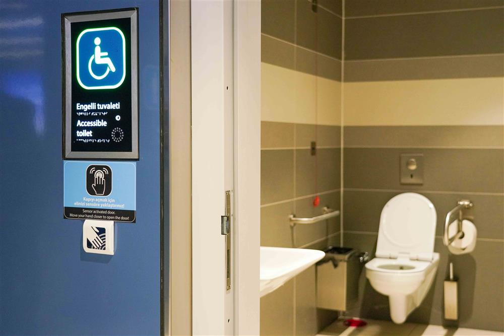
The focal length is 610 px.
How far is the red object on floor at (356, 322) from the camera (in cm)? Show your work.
Opposite edges: (343, 321), (367, 323)
True size ≈ 17.0 cm
Size in the image = √((367 − 343)² + (323 − 321)²) = 24 px
Depth = focal length × true size / size in the image = 610 × 17.0 / 24 = 432.1 cm
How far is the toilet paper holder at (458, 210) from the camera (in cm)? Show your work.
Opposite edges: (462, 200), (447, 246)
True size ≈ 32.9 cm
Size in the image = √((462 − 447)² + (246 − 200)²) = 48 px
Depth = focal length × true size / size in the image = 610 × 32.9 / 48 = 418.1 cm
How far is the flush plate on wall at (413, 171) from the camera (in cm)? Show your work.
Opposite edges: (411, 153), (411, 184)
True size ≈ 22.0 cm
Size in the image = 184 − 153 = 31 px
Depth = focal length × true size / size in the image = 610 × 22.0 / 31 = 432.9 cm
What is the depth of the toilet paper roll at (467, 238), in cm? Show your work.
Opposite edges: (463, 219), (463, 254)
True size ≈ 23.4 cm
Size in the image = 254 − 219 = 35 px
Depth = focal length × true size / size in the image = 610 × 23.4 / 35 = 407.8 cm
